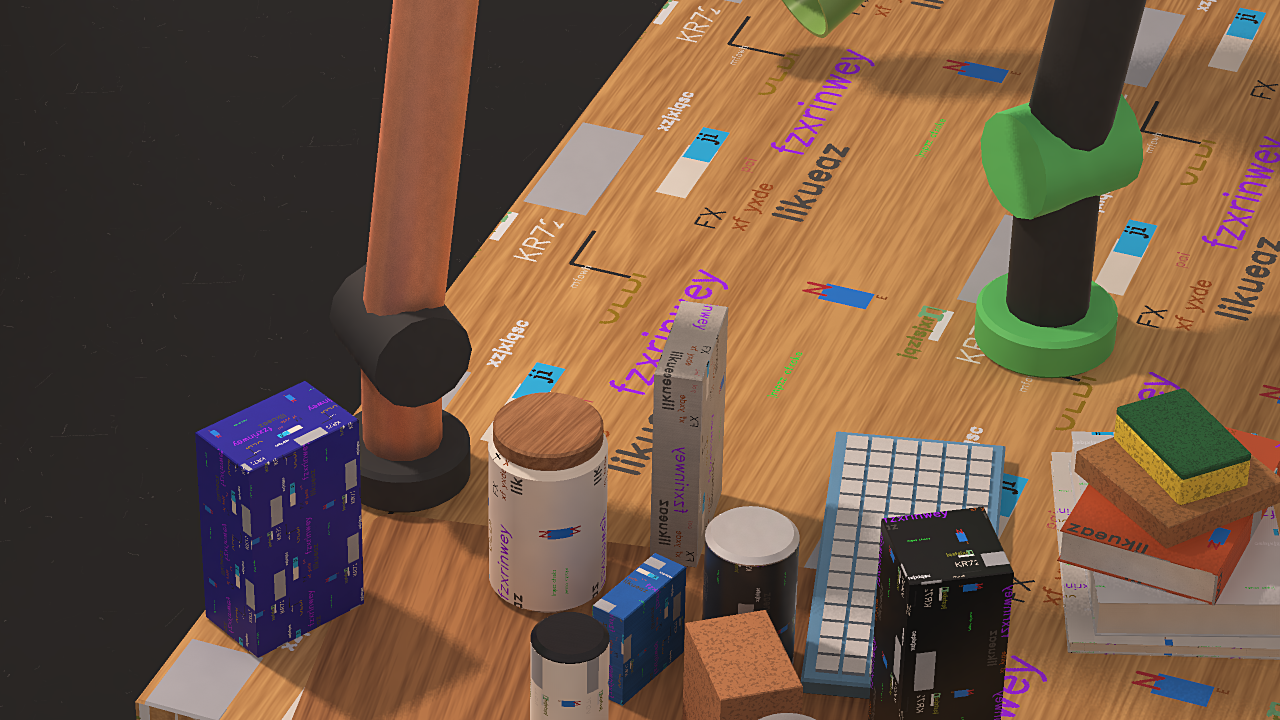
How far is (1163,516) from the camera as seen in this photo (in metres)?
2.861

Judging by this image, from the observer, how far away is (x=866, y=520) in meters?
2.967

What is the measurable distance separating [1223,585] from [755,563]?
0.358 metres

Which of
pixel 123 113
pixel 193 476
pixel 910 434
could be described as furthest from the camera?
pixel 123 113

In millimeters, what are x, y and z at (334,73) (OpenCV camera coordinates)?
(-404, -379, 5277)

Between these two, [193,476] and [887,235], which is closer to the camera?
[887,235]

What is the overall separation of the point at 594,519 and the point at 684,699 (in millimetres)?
159

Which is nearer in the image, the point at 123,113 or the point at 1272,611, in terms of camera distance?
the point at 1272,611

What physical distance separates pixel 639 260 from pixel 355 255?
5.528 feet

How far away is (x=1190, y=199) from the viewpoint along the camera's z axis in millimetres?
3368

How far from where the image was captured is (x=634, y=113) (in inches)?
136.42

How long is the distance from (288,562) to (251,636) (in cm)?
6.3

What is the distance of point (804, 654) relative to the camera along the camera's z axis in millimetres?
2845

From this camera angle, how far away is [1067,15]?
2.970m

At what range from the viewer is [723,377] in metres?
2.946

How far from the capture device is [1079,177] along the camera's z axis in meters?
3.053

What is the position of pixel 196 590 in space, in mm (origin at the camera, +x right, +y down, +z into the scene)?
(-487, 253, 4381)
